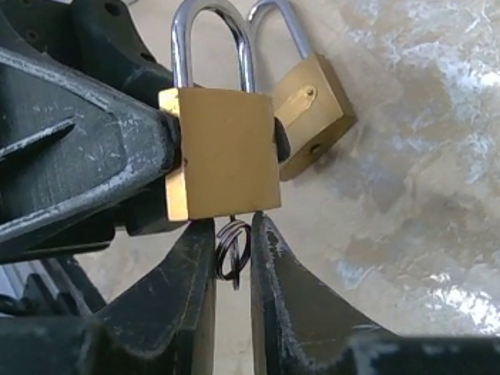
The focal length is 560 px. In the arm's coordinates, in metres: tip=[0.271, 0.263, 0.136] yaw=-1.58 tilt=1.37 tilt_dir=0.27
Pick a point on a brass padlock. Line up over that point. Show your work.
Brass padlock: pixel (225, 176)
Spot straight below the gripper: (483, 269)
Gap right in the picture: about 0.011 m, after correcting for the viewing angle (in raw pixels, the point is left of the landing spot)
Gap up in the picture: about 0.009 m
Picture right, in the arm's axes = (cos(yaw), sin(yaw)) = (cos(-1.58), sin(-1.58)) = (-0.009, -1.000)
Picture up, in the arm's axes = (-sin(yaw), cos(yaw)) = (1.000, -0.009)
Move = gap right * picture right + gap up * picture up = 0.011 * (-0.009, -1.000) + 0.009 * (1.000, -0.009) = (0.009, -0.011) m
Target = tip + move = (0.271, 0.263) + (0.009, -0.011) = (0.280, 0.252) m
Distance to move = sqrt(0.009^2 + (-0.011)^2) = 0.014 m
Lined up already (within 0.02 m)? 0.014 < 0.02, so yes
